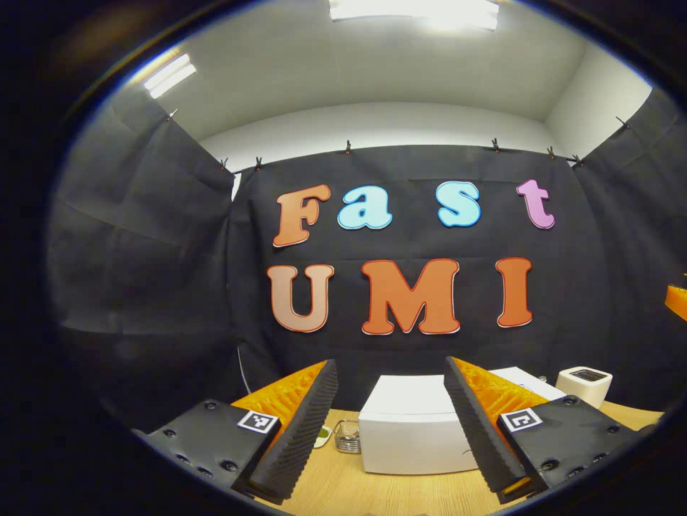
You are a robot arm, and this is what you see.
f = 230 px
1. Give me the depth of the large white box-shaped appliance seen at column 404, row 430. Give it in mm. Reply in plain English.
Along the camera's viewing axis, the large white box-shaped appliance seen at column 404, row 430 is 294 millimetres out.
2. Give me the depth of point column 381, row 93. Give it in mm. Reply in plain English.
Along the camera's viewing axis, point column 381, row 93 is 1727 millimetres out.
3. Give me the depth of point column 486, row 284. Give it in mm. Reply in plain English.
Along the camera's viewing axis, point column 486, row 284 is 702 millimetres out.
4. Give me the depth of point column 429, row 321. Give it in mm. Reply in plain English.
Along the camera's viewing axis, point column 429, row 321 is 750 millimetres out.
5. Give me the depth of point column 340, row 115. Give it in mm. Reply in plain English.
Along the camera's viewing axis, point column 340, row 115 is 1898 millimetres out.
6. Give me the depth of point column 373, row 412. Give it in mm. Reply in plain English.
Along the camera's viewing axis, point column 373, row 412 is 345 millimetres out.
